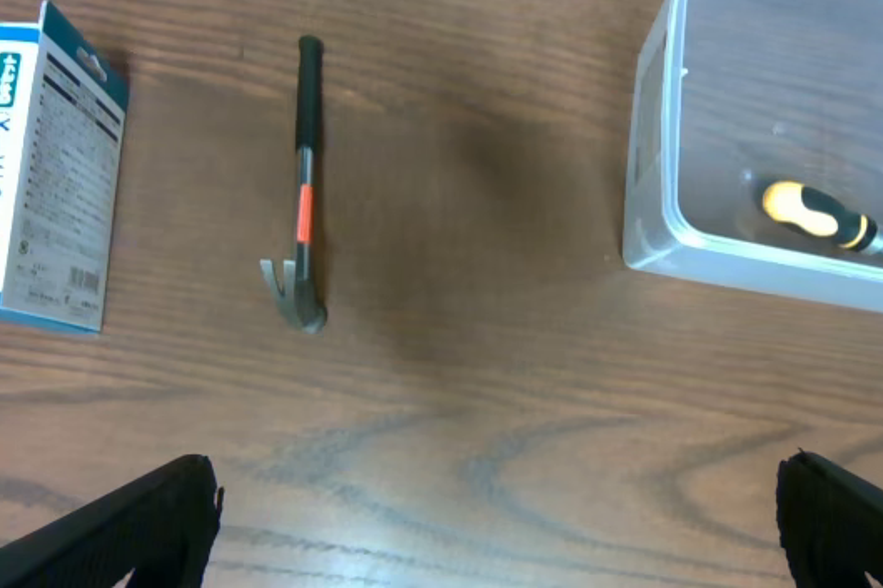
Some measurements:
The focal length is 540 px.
(1) The small printed box @ [52, 94] would linger in the frame longest under a pan in which direction, left or right?
Solution: left
(2) From the viewpoint of someone looking back toward the camera, is the small printed box @ [52, 94] on their right or left?
Solution: right
(3) If a marble started at the container @ [857, 92] and rolled straight toward the left edge of the photo, would it cross the photo's centre line?
Solution: yes
(4) Which direction of camera yaw, right or left, would take the container @ [857, 92] farther from the middle of the image?
Solution: left
